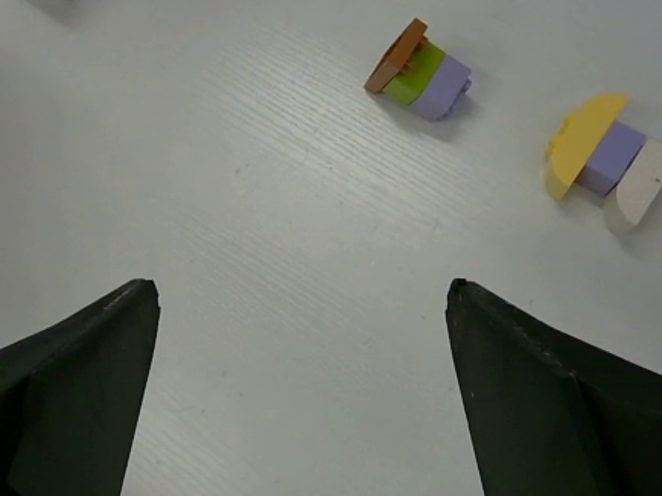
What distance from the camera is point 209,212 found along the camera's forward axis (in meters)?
0.402

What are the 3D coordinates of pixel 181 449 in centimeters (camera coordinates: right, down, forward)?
(-9.3, 12.5, 37.5)

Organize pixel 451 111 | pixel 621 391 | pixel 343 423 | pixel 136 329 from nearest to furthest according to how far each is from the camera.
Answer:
pixel 621 391, pixel 136 329, pixel 343 423, pixel 451 111

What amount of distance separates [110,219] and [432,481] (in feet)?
0.882

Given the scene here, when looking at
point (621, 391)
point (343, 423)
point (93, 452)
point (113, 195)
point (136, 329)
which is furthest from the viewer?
point (113, 195)

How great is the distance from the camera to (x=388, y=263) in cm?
37.5

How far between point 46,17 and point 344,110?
264mm

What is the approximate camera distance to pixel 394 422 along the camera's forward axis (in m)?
0.357

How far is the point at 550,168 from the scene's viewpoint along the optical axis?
34.6 centimetres

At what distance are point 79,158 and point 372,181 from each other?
21.6cm

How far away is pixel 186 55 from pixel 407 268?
0.225 m

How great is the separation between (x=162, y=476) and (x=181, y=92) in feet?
0.851

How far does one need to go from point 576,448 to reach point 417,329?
0.285m

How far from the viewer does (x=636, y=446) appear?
0.066 meters

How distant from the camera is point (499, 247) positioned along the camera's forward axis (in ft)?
1.198

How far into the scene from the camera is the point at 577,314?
351 millimetres

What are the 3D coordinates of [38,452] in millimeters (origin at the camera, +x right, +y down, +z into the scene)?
(-42, 30, 86)

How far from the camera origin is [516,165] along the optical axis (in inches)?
14.67

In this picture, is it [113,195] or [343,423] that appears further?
[113,195]

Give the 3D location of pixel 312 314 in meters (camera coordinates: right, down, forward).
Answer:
(-0.012, 0.041, 0.377)

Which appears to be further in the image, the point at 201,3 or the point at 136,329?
the point at 201,3

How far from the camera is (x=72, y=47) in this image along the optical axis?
1.475ft
